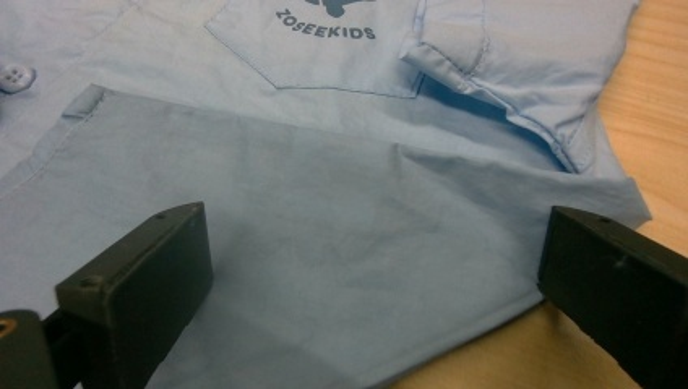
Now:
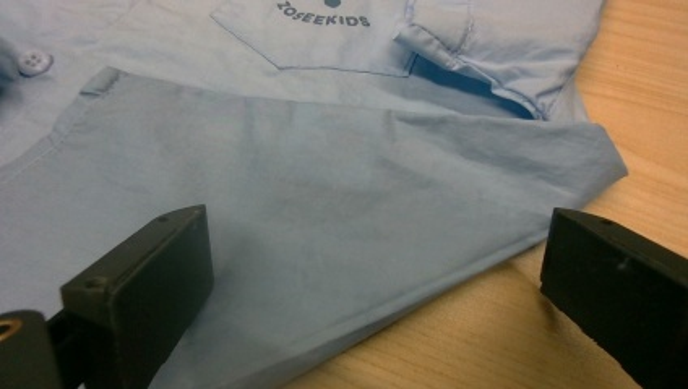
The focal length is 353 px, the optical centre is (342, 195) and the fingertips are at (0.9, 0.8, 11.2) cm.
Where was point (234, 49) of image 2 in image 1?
[229, 64]
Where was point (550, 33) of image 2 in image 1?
[573, 54]
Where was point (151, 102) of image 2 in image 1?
[139, 126]
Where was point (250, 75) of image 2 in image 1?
[246, 94]
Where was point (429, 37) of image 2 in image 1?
[440, 58]
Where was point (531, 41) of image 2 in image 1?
[552, 63]
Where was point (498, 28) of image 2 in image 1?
[516, 48]
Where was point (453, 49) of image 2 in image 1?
[466, 71]
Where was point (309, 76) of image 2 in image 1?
[309, 97]
